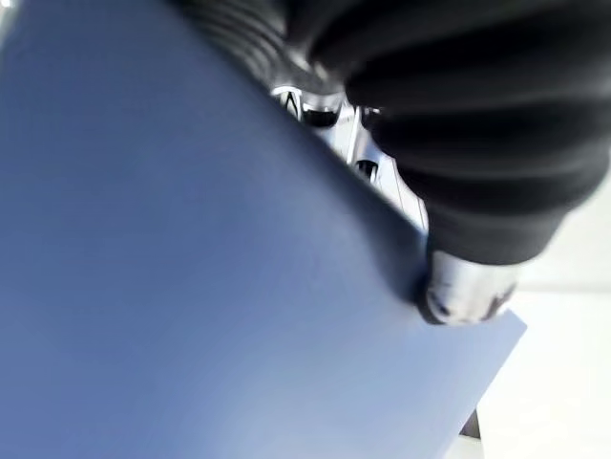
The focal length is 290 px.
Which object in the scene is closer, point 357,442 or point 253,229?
point 253,229

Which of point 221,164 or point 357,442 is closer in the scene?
point 221,164

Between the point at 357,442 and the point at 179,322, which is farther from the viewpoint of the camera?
the point at 357,442

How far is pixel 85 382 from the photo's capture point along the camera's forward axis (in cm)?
6.1

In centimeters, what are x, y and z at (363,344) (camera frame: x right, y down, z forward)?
(1.5, 3.3, 8.9)

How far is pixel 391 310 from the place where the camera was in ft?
0.30

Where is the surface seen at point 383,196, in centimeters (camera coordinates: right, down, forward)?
(2.1, -1.2, 8.6)

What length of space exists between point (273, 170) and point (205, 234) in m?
0.02

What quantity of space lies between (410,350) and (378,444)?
0.04 metres

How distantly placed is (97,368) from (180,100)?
60 millimetres

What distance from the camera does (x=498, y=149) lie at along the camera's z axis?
4.3 centimetres

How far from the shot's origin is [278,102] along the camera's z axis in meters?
0.07

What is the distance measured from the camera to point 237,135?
6.8 cm

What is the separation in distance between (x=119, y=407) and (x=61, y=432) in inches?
0.46

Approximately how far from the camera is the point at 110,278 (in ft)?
0.20

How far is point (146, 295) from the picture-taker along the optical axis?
6.4 cm

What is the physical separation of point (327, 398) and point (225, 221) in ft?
0.20

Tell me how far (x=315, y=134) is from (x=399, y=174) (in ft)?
0.09

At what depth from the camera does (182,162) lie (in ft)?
0.21

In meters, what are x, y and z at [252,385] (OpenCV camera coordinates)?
(-0.016, 0.039, 0.075)

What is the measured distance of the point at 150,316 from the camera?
0.212 feet
